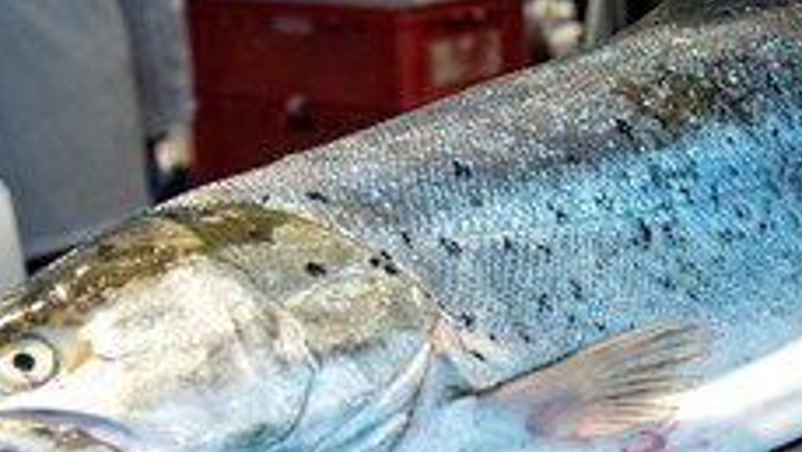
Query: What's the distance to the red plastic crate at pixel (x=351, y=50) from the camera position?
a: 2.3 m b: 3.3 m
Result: b
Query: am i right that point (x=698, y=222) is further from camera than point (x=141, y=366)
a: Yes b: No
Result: a
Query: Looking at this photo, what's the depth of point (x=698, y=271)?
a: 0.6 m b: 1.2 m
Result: b
